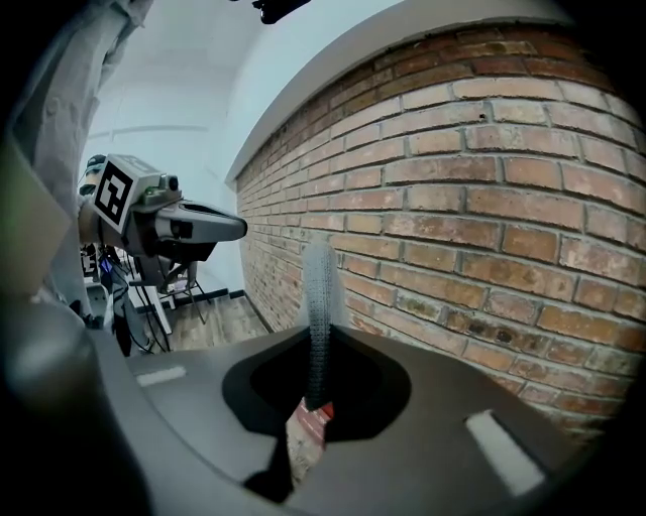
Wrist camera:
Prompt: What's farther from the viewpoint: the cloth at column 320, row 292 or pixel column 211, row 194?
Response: Pixel column 211, row 194

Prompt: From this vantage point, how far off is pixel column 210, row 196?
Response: 147.4 cm

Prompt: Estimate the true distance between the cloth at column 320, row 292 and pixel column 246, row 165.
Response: 151.1 cm

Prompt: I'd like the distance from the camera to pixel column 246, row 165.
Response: 117.9 cm

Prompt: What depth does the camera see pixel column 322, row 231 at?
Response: 52.2 cm

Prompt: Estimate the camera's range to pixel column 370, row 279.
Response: 39.9 cm

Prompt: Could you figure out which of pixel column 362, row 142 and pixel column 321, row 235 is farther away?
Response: Pixel column 321, row 235

